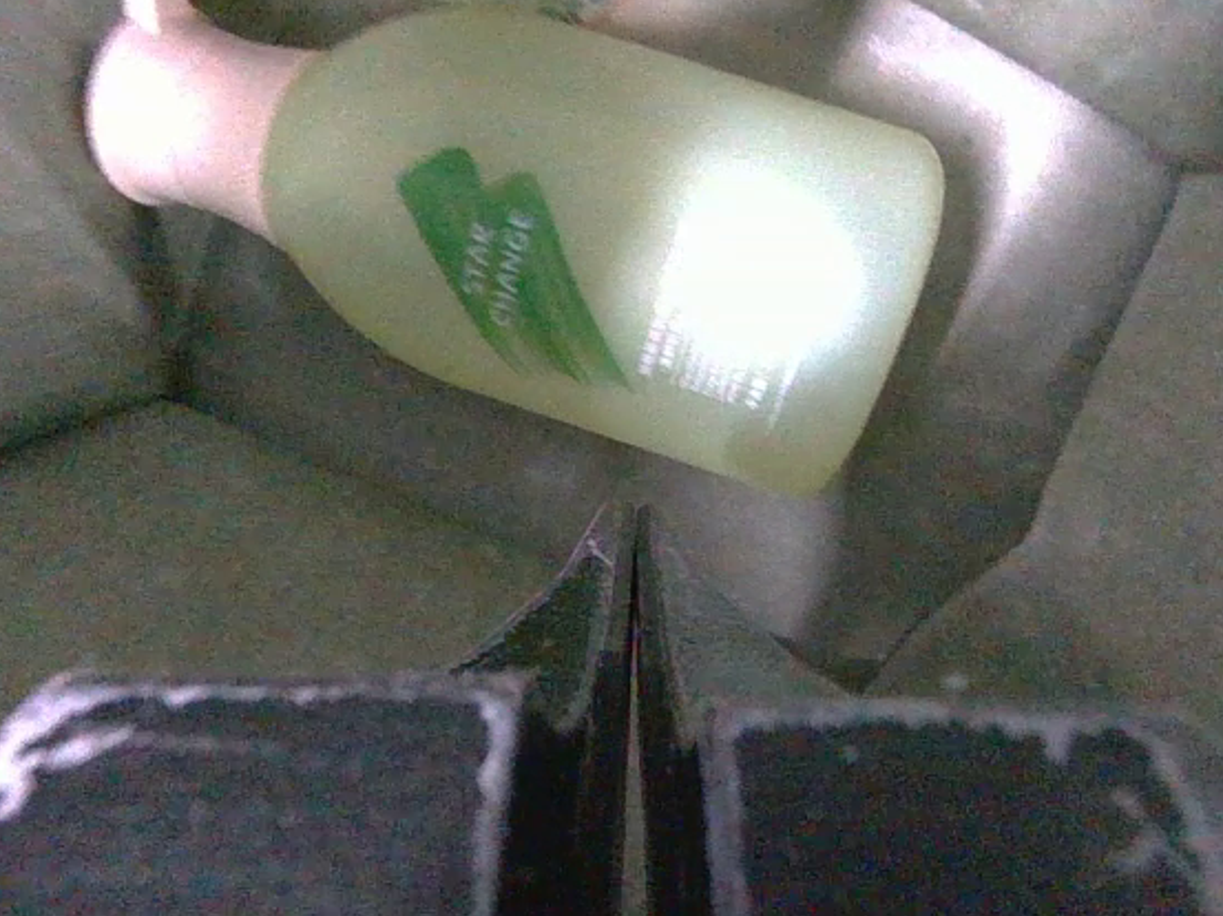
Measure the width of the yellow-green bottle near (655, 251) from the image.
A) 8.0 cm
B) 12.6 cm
A)
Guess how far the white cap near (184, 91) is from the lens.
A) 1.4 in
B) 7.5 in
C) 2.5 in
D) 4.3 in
B)
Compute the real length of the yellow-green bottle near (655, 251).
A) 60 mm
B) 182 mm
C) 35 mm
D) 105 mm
B)
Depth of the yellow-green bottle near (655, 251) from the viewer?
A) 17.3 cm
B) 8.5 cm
A)
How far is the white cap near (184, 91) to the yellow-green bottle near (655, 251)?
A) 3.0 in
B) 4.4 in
B)
